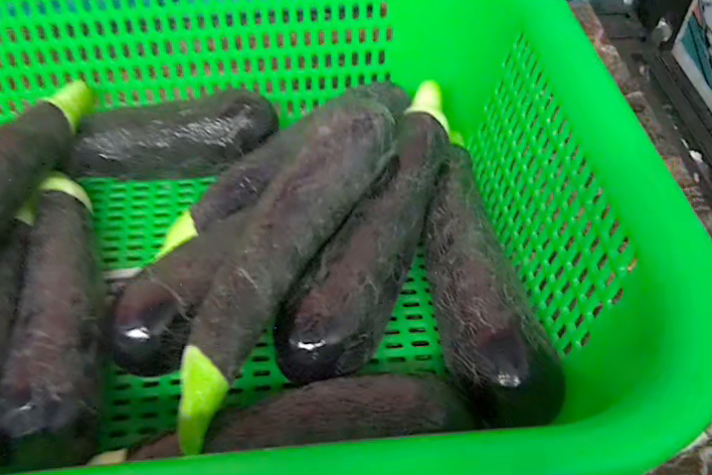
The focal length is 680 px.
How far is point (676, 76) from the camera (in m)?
0.465
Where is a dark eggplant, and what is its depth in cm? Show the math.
Position in the image: (504, 363)
Opposite edges: (435, 314), (517, 278)
Apparent size = √((517 - 435)² + (314 - 278)²) = 90 px
Actual size ≈ 3.5 cm
Depth = focal length · actual size / apparent size = 680 · 3.5 / 90 = 26.4 cm
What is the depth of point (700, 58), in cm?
49.8
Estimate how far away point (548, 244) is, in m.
0.284
